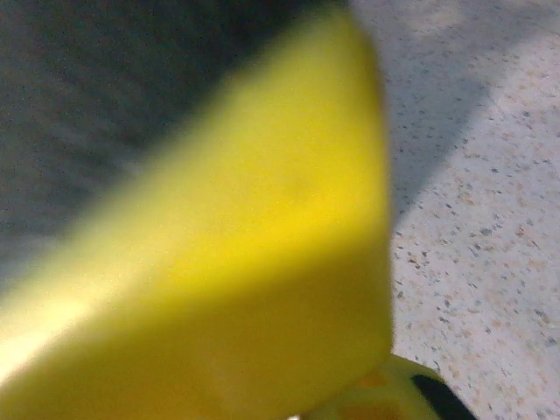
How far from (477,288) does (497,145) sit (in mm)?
88

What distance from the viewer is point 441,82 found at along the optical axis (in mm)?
232

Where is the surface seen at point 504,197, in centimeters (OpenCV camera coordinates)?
(11.7, -0.9, 17.8)

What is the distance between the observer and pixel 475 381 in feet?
0.463

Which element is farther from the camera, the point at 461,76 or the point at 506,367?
the point at 461,76

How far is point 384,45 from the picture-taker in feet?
0.886

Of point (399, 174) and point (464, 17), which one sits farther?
point (464, 17)

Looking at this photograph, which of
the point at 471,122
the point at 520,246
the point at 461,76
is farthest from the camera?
the point at 461,76

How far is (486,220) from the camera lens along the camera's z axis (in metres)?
0.174

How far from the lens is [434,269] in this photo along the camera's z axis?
17.0cm

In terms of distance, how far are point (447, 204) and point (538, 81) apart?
0.343ft

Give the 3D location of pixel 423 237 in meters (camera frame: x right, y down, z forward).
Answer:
(0.075, 0.013, 0.180)

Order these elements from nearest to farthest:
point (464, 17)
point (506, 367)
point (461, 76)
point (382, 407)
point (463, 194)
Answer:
point (382, 407) < point (506, 367) < point (463, 194) < point (461, 76) < point (464, 17)

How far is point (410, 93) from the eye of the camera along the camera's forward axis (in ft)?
0.771

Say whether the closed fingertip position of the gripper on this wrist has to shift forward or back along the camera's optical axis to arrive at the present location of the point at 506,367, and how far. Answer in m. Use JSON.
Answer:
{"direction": "forward", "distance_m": 0.047}

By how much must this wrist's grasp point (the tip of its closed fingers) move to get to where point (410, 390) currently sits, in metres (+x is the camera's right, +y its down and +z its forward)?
(0.021, -0.004, -0.035)

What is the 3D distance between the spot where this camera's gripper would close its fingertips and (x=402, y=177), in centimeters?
14.1

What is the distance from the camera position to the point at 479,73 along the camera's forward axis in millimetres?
226

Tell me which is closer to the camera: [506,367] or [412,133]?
[506,367]

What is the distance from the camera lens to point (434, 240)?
17.7cm

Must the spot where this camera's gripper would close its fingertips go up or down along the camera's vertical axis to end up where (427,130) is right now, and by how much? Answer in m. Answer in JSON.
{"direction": "up", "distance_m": 0.087}

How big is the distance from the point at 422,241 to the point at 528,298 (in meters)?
0.052

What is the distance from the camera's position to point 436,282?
0.166 metres

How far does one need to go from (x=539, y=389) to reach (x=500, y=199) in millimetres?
89

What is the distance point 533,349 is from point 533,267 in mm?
37

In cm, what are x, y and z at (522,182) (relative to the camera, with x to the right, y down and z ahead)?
(12.7, -1.6, 17.9)

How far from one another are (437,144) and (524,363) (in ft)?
0.405
